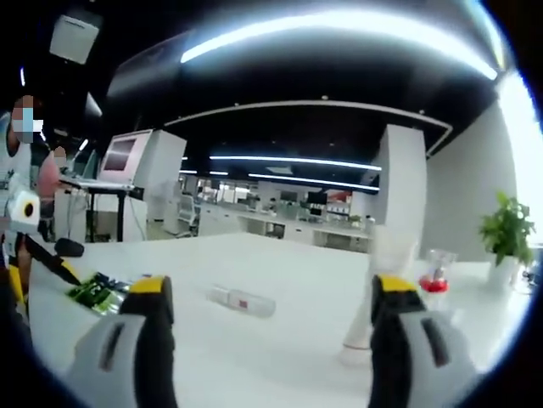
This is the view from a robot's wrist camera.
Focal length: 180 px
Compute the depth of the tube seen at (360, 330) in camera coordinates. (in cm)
14.3 cm

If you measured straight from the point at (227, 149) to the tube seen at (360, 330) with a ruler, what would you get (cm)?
512.2 cm

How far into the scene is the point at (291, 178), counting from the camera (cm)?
462.8 cm

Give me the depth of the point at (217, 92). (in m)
2.552 m

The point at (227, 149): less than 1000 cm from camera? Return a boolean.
True

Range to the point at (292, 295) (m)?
0.360 m

